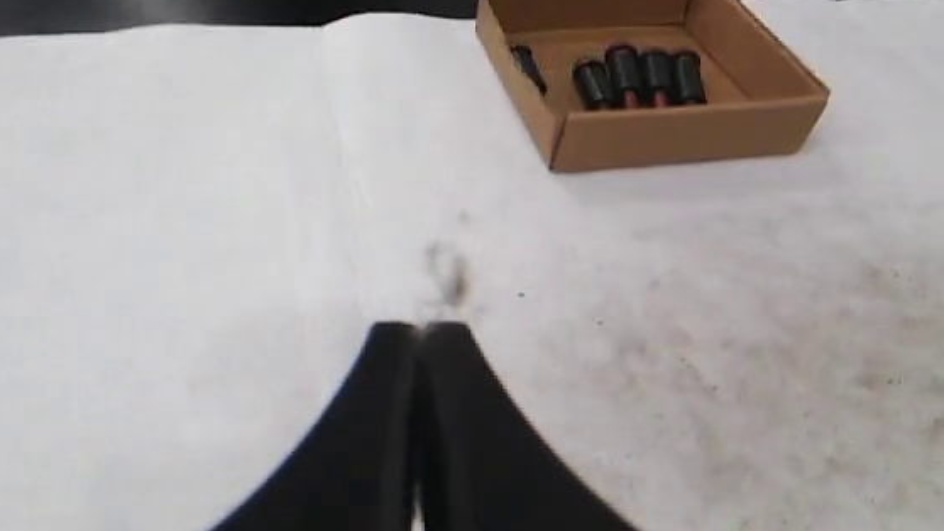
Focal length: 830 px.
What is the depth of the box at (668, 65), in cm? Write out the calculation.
Real size: about 17.4 cm
Edge pixels: (499, 77), (798, 57)
Size in the image = sqrt((798 - 499)^2 + (77 - 57)^2) = 300 px
Depth = focal length * real size / size in the image = 830 * 17.4 / 300 = 48.1 cm
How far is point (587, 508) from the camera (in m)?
0.072
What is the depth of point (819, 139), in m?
0.493
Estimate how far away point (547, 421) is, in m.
0.328
